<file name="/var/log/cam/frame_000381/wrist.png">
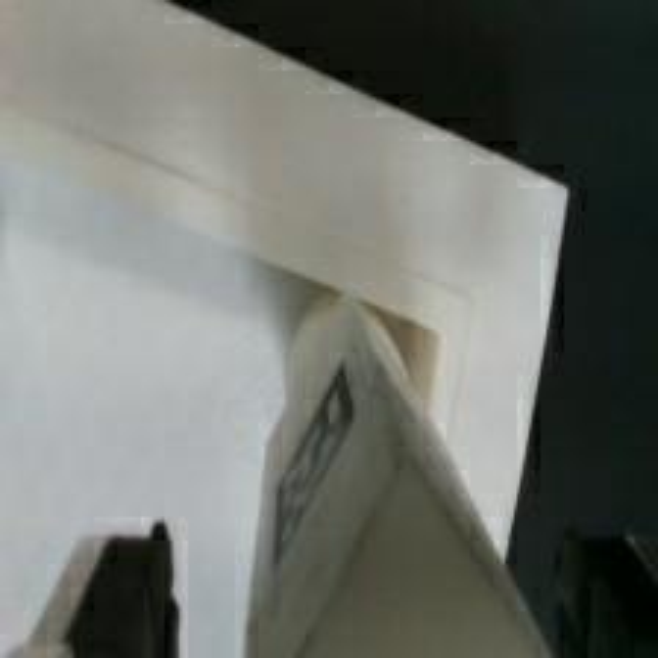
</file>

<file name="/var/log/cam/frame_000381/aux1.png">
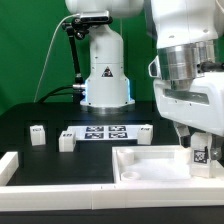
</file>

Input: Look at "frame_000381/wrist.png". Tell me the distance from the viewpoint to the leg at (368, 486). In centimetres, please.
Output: approx. 5.6 cm
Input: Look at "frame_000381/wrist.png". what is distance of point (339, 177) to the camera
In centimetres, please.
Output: approx. 10.9 cm
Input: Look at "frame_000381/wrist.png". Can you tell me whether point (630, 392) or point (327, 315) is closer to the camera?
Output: point (327, 315)
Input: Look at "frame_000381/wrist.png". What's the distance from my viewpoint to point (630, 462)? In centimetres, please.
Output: approx. 15.5 cm
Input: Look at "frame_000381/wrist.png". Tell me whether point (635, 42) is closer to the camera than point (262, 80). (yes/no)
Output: no
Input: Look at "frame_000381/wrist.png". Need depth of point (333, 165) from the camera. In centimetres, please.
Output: approx. 10.8 cm
